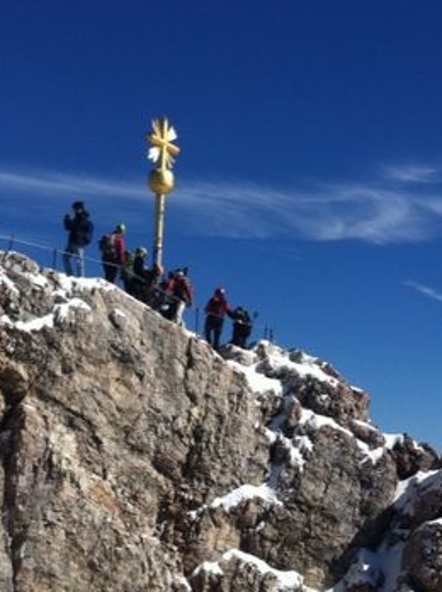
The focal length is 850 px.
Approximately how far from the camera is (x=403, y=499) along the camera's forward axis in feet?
101

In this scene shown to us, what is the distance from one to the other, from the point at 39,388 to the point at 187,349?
19.1 feet

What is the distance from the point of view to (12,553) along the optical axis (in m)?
25.2

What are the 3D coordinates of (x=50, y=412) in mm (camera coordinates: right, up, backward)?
(-5450, -3763, -27227)

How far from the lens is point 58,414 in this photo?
89.8 ft

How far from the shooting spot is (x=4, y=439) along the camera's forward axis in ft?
86.6

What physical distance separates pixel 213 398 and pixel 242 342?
434 centimetres

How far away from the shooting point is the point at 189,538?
1116 inches

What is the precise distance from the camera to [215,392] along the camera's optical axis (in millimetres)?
30634

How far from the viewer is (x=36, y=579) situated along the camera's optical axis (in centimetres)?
2503

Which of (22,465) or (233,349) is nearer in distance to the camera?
(22,465)

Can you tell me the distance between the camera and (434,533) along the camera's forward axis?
27812 millimetres

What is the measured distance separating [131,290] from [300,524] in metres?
10.7

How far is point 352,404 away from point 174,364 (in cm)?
769

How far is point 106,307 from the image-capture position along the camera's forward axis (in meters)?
29.5

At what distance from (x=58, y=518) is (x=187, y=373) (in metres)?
7.25

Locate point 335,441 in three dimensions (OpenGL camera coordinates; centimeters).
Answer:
(429, -545, -3133)

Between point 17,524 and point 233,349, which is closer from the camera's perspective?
point 17,524

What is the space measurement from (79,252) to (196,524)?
34.0ft

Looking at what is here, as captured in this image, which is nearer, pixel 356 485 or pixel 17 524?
pixel 17 524

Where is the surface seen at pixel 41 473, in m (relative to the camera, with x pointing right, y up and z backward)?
(-5.53, -5.51, -26.06)
